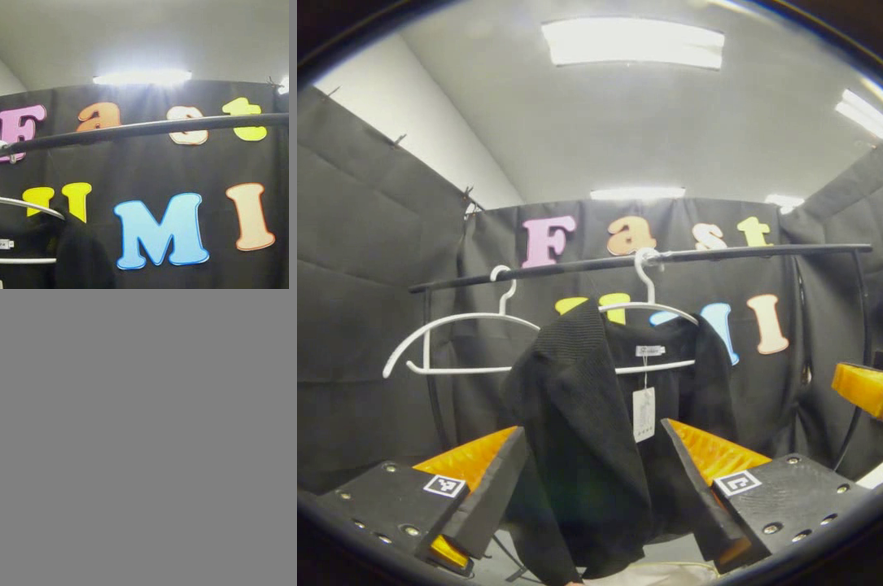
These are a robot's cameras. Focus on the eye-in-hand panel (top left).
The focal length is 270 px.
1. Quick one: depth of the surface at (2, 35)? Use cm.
About 227.8 centimetres.
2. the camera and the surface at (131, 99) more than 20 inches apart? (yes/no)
Yes.
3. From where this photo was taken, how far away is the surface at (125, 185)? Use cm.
About 105.5 centimetres.
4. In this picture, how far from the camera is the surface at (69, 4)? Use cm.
About 203.9 centimetres.
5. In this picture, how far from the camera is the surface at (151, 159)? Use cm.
About 112.1 centimetres.
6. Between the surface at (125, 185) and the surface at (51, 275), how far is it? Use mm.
About 724 millimetres.
